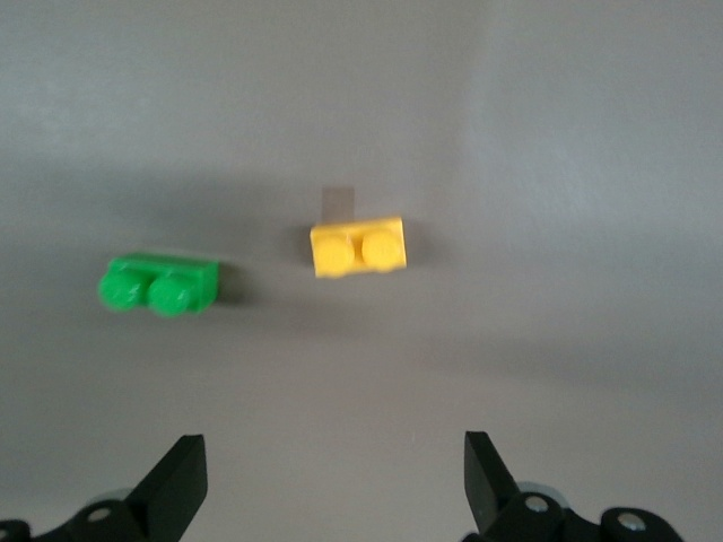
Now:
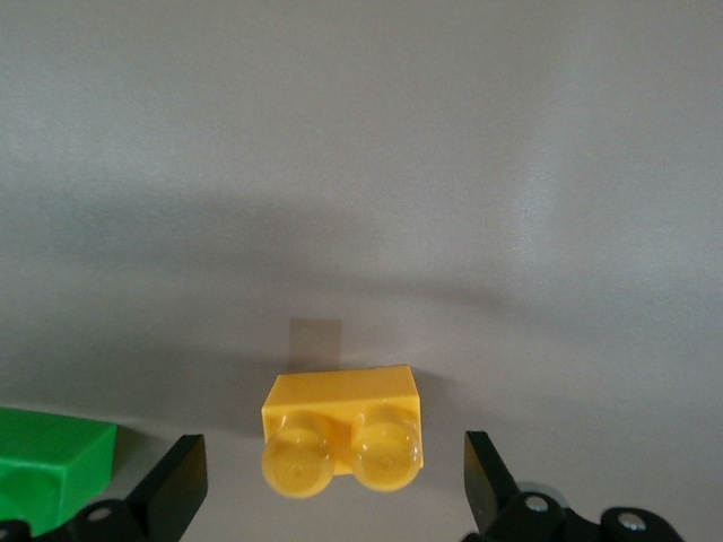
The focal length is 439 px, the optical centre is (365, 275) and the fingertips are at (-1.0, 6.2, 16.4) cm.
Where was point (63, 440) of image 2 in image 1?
[191, 265]
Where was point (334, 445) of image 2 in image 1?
[353, 251]
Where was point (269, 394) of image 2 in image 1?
[313, 230]
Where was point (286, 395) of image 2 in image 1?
[323, 229]
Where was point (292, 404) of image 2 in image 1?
[326, 231]
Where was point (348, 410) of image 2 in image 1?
[359, 231]
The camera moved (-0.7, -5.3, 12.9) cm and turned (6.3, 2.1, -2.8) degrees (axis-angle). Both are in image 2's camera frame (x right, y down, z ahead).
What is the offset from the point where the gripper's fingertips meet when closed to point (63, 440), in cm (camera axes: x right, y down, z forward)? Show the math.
Match in image 1: (191, 265)
Lens distortion: small
Without the rotation = (191, 265) rotated by (-6.3, -2.1, 2.8) degrees = (171, 305)
Parallax in y = 305 - 440 = -135 px
Pixels from centre = 305 - 275 = 30 px
Depth = (focal length · move down - pixels from centre · move ahead) / parallax = (439 · (-5.3) - 30 · 12.9) / (-135) = (-2326.7 - 387) / (-135) = -2713.7 / (-135) = 20.1 cm
Right of the camera ≈ -14.0 cm
Down from the camera ≈ 7.7 cm
From the fingertips = (right, down, depth) - fingertips = (-14.0, 7.7, 20.1) - (-1.0, 6.2, 16.4) = (-13.0, 1.5, 3.7) cm
Between the fingers? no
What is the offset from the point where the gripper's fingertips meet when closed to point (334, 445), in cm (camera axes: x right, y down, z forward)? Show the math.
Match in image 1: (353, 251)
Lens distortion: small
Without the rotation = (353, 251) rotated by (-6.3, -2.1, 2.8) degrees = (337, 298)
Parallax in y = 298 - 445 = -147 px
Pixels from centre = 298 - 275 = 23 px
Depth = (focal length · move down - pixels from centre · move ahead) / parallax = (439 · (-5.3) - 23 · 12.9) / (-147) = (-2326.7 - 296.7) / (-147) = -2623.4 / (-147) = 17.8 cm
Right of the camera = (x - centre x) · depth / focal length = (334 - 365) · 17.8 / 439 = -1.3 cm
Down from the camera = (y - centre y) · depth / focal length = (445 - 275) · 17.8 / 439 = 6.9 cm
From the fingertips = (right, down, depth) - fingertips = (-1.3, 6.9, 17.8) - (-1.0, 6.2, 16.4) = (-0.3, 0.7, 1.4) cm
Between the fingers? maybe
